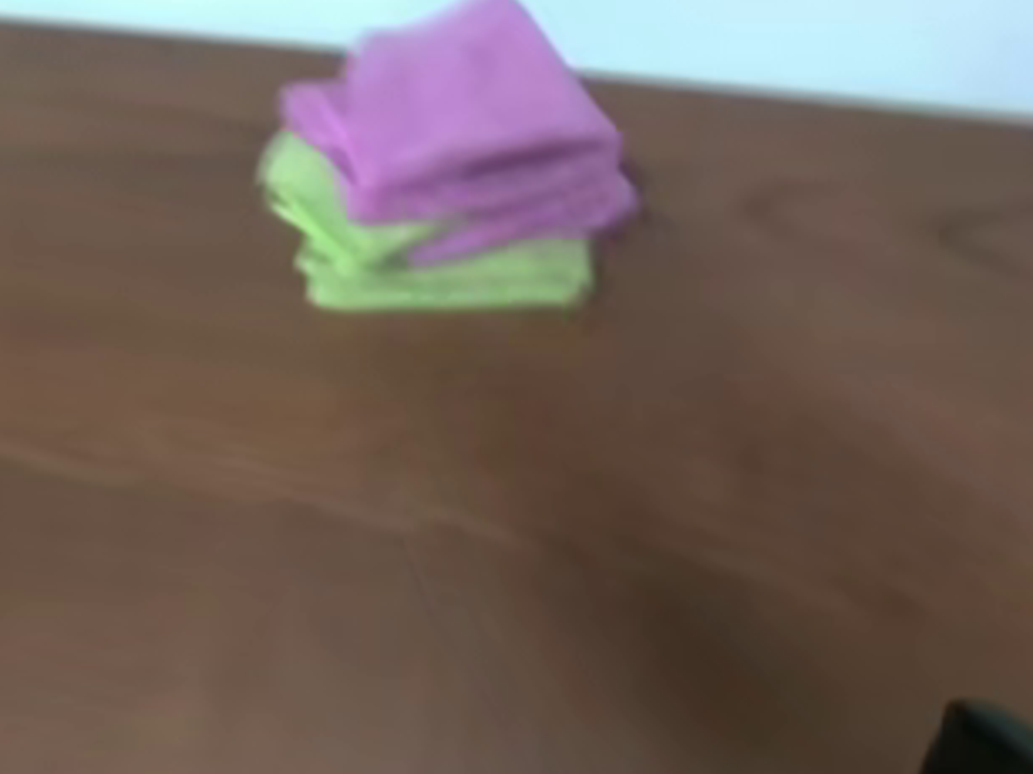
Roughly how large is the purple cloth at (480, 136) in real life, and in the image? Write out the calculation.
Actual size ~ 14.4 cm
Endpoints: (350, 216), (577, 78)
Size in the image = sqrt((577 - 350)**2 + (216 - 78)**2) = 266 px
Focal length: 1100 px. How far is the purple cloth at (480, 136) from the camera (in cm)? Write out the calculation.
Depth = focal length * actual size / size in the image = 1100 * 14.4 / 266 = 59.5 cm
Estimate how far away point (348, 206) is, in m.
0.563
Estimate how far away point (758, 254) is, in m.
0.645
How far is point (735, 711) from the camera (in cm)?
50.0
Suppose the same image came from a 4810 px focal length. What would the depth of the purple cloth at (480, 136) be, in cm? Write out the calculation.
Depth = focal length * actual size / size in the image = 4810 * 14.4 / 266 = 260.4 cm
